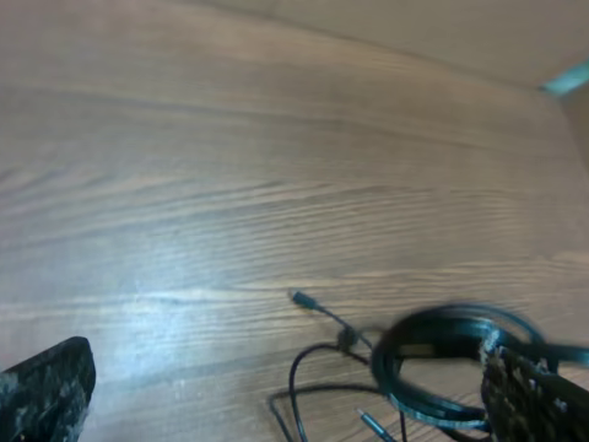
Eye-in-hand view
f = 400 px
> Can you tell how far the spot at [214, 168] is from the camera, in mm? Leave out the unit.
445
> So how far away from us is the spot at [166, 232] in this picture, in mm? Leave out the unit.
398
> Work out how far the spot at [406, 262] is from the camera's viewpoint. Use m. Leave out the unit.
0.531
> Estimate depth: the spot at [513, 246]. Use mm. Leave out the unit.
650
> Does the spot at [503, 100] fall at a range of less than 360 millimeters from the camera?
no
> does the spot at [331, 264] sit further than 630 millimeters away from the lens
no
